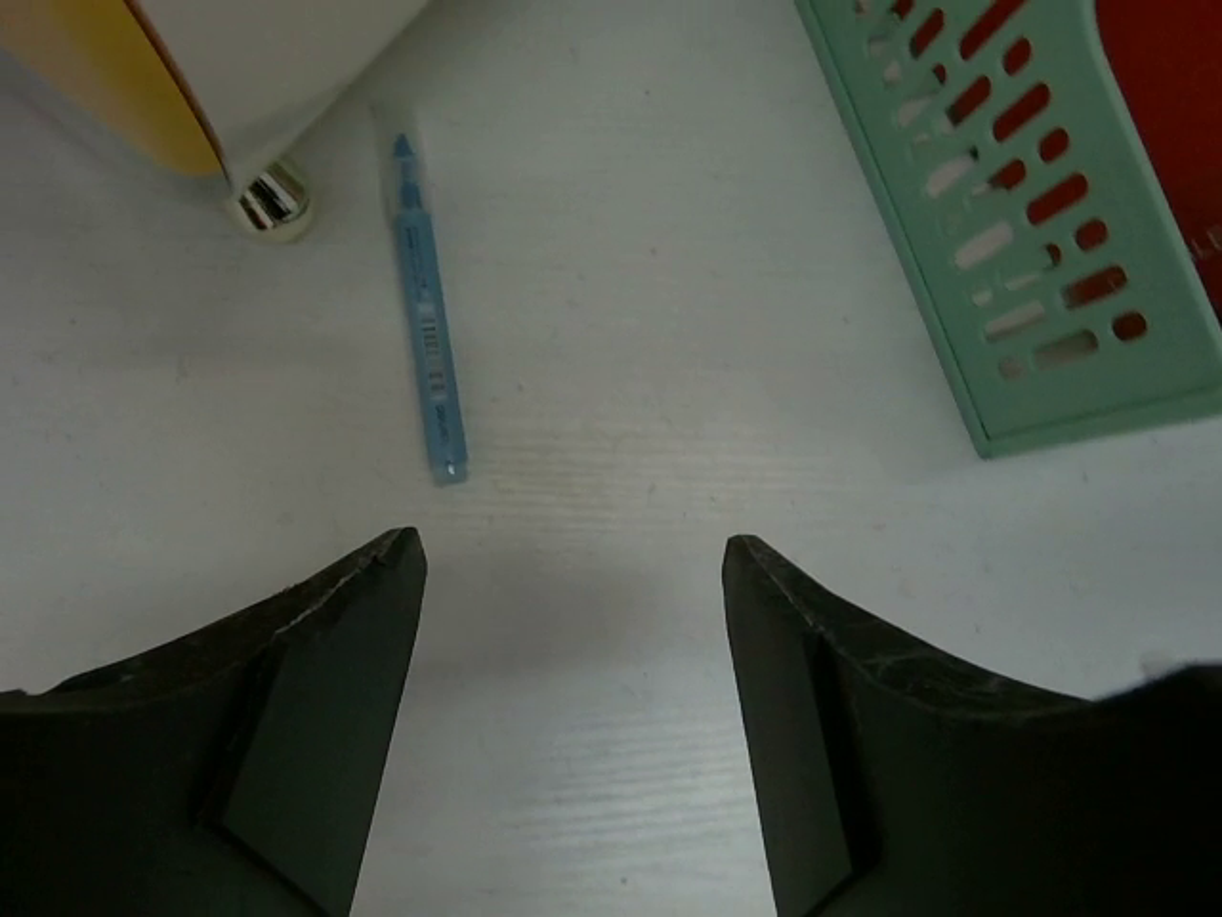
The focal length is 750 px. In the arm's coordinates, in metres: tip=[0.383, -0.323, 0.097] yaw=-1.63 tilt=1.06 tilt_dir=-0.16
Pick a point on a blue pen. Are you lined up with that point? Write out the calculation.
Blue pen: pixel (409, 218)
Spot straight below the gripper: (535, 564)
Offset right in the picture ≈ -0.040 m
Offset up in the picture ≈ 0.104 m
Picture right, in the arm's axes = (cos(yaw), sin(yaw)) = (cos(-1.63), sin(-1.63)) = (-0.059, -0.998)
Picture up, in the arm's axes = (-sin(yaw), cos(yaw)) = (0.998, -0.059)
Move = offset right * picture right + offset up * picture up = -0.040 * (-0.059, -0.998) + 0.104 * (0.998, -0.059) = (0.106, 0.034) m
Goal = tip + move = (0.383, -0.323) + (0.106, 0.034) = (0.489, -0.289) m
Length of the move = sqrt(0.106^2 + 0.034^2) = 0.111 m
Lined up (within 0.02 m)? 0.111 >= 0.02, so no
